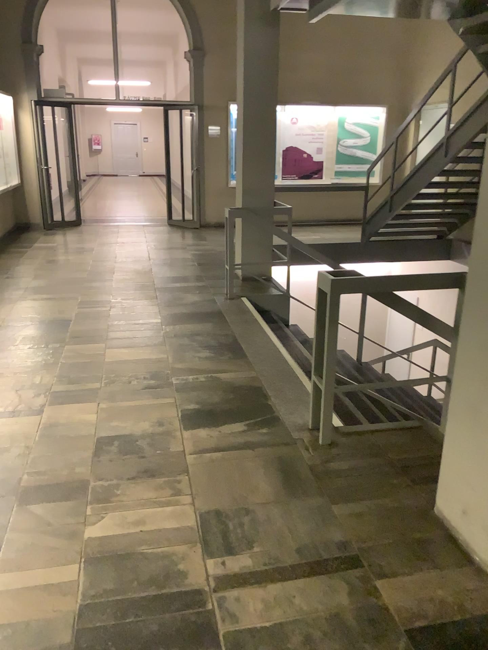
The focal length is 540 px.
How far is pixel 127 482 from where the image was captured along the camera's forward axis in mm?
2473

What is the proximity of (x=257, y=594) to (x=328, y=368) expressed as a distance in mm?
1168

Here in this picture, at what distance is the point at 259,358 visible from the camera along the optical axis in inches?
155

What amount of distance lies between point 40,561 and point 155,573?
43cm

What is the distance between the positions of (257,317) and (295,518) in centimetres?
278

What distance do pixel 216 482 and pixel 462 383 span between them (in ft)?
3.86

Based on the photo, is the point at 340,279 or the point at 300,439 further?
the point at 300,439

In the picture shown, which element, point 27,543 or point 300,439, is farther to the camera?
point 300,439

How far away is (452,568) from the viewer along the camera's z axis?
6.54 feet

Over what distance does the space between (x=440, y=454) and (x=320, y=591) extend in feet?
2.86

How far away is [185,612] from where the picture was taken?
5.89ft

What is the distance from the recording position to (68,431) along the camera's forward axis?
9.48ft

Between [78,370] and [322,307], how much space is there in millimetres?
1853

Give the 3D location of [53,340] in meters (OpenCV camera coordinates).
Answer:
(-1.48, 0.17, 4.21)

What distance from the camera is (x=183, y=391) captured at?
3.40m

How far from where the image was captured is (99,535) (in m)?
2.12

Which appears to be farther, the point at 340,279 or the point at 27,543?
the point at 340,279

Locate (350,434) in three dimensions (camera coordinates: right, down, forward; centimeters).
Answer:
(58, 62, 290)

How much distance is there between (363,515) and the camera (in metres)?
2.28

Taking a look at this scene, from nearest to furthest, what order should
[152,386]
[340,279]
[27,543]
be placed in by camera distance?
1. [27,543]
2. [340,279]
3. [152,386]

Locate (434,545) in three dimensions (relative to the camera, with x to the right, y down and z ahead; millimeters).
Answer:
(748, 891, 2109)

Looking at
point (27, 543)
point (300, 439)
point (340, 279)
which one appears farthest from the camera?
point (300, 439)

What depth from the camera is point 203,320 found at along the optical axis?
15.6 ft
